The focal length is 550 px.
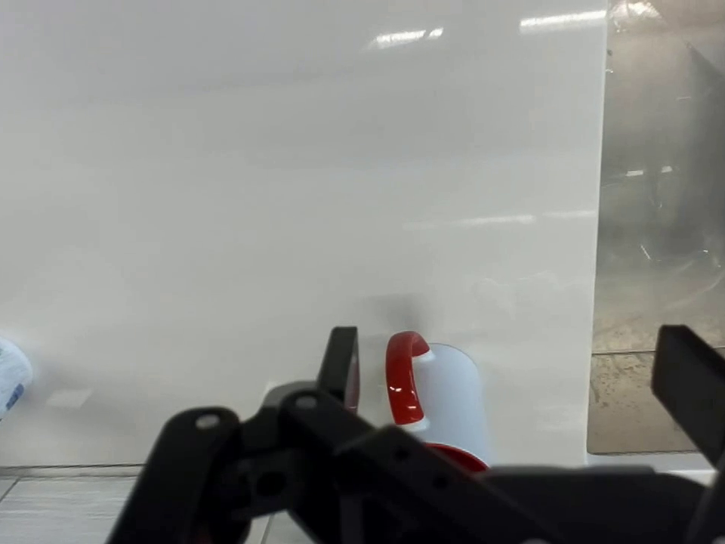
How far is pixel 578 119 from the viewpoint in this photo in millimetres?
320

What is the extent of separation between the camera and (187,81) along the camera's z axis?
1.146 feet

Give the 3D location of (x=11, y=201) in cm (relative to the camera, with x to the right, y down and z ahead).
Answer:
(-24.7, -5.0, 41.5)

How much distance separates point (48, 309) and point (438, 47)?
1.189 ft

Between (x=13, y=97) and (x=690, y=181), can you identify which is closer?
(x=13, y=97)

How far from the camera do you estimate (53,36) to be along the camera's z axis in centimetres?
34.9

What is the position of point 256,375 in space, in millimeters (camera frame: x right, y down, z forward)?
(-86, 85, 460)

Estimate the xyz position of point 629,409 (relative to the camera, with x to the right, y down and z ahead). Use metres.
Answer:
(0.312, 0.160, 0.624)

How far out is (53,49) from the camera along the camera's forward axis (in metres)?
0.354

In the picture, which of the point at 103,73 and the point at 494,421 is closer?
the point at 103,73

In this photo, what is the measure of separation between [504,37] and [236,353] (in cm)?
30.3

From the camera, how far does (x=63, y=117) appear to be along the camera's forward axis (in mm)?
375

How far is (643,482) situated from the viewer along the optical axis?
90 millimetres

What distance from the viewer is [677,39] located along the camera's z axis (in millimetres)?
437

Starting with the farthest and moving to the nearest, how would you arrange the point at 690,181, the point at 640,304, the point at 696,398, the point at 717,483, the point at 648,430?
the point at 648,430 > the point at 640,304 > the point at 690,181 > the point at 696,398 > the point at 717,483

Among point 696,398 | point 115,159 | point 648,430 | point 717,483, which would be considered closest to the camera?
point 717,483

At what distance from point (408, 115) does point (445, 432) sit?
0.627 feet

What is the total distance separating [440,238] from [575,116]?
113mm

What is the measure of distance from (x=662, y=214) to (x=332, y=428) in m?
0.505

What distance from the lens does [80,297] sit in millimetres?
449

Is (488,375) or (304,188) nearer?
(304,188)

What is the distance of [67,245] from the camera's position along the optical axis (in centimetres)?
42.6

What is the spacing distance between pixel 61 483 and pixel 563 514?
1.947ft
